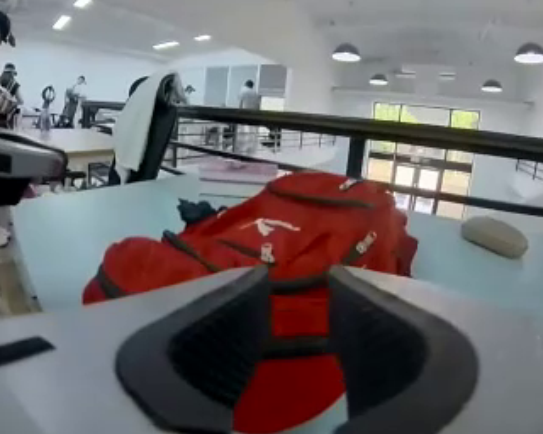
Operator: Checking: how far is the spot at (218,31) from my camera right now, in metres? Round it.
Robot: 3.43 metres
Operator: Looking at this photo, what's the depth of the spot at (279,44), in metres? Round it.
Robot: 4.62 metres
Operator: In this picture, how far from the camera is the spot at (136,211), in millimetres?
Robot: 627 millimetres
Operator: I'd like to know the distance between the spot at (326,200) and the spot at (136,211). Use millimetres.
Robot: 484 millimetres
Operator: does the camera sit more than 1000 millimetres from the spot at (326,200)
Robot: No
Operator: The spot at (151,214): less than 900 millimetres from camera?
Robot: Yes
